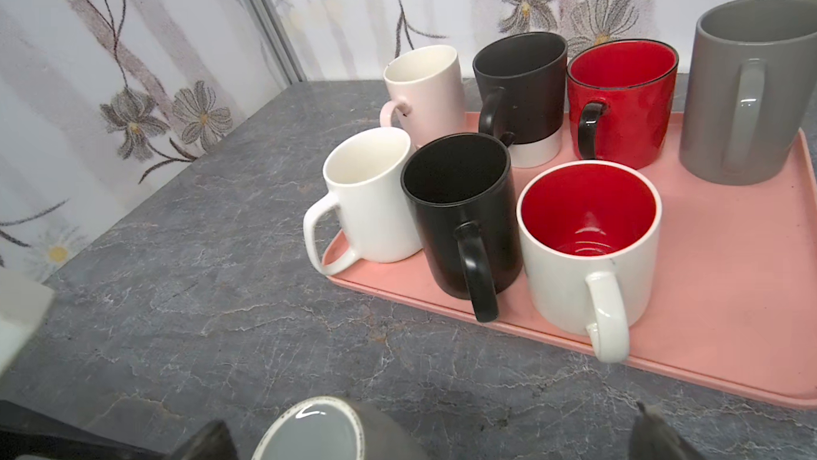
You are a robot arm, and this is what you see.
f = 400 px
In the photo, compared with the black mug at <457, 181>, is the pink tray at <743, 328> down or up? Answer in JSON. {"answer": "down"}
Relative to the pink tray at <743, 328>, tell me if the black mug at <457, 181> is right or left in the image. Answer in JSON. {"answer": "left"}
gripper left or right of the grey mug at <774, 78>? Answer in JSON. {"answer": "left"}
